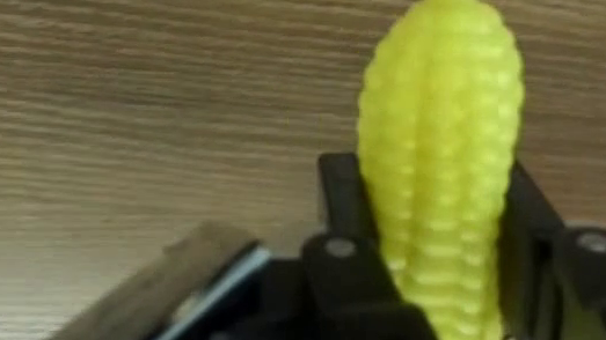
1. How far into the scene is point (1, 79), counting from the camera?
0.263 meters
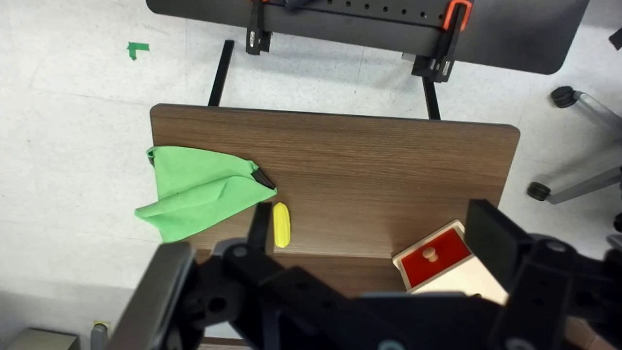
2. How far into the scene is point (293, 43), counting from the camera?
1.214 meters
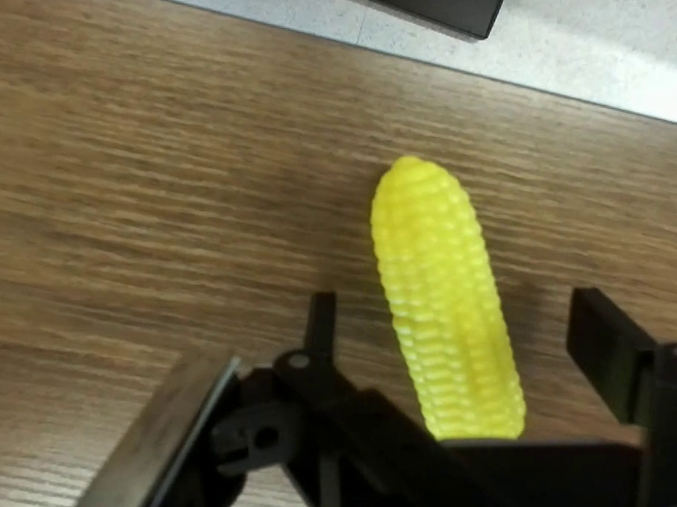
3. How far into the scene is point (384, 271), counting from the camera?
0.166 meters
